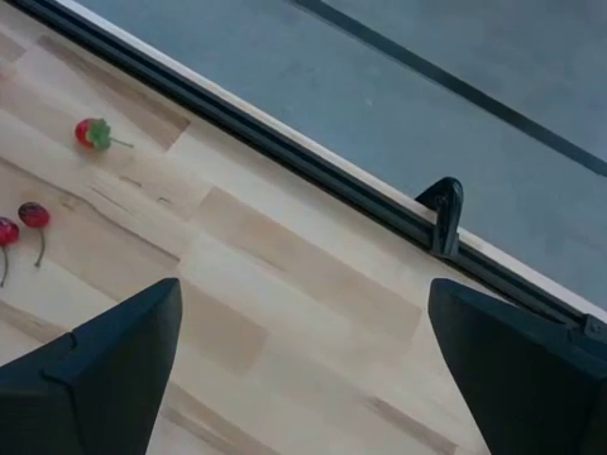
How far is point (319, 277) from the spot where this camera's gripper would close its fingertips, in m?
0.262

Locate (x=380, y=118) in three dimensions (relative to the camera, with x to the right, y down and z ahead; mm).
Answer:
(274, -395, 1499)

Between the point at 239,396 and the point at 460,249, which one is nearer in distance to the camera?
the point at 239,396

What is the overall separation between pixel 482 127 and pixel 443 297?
1.679 meters

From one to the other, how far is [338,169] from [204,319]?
7.19 inches

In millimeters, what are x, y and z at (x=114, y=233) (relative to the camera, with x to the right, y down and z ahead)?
(-162, 5, 342)

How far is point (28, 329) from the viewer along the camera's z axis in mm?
304

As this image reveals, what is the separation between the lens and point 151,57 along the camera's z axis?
0.385 metres

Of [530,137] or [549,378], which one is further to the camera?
[530,137]

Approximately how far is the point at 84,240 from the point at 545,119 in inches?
72.19

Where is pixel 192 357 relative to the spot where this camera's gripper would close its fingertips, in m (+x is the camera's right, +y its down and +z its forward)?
(-0.093, 0.086, 0.216)

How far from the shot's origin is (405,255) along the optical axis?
15.56 inches

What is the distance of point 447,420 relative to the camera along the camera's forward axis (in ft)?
1.162

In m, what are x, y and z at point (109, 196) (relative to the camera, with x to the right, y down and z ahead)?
(-0.171, -0.027, 0.352)

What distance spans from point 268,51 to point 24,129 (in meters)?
1.271

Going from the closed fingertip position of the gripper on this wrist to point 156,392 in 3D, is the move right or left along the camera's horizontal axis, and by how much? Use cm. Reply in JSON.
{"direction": "left", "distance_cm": 3.5}

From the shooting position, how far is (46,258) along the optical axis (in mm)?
323

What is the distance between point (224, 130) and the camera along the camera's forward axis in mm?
394

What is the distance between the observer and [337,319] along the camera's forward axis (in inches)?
14.23

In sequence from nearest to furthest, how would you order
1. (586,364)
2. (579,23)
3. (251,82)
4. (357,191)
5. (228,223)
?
(586,364) → (228,223) → (357,191) → (251,82) → (579,23)

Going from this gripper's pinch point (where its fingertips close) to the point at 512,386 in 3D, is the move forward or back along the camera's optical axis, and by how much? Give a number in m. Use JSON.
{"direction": "back", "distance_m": 0.030}

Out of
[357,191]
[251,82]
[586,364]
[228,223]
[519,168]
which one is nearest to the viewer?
[586,364]

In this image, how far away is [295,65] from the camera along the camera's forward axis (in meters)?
1.496

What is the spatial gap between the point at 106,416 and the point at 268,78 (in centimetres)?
149.4

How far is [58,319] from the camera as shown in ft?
1.023

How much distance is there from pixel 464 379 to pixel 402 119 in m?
1.527

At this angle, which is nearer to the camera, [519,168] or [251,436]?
[251,436]
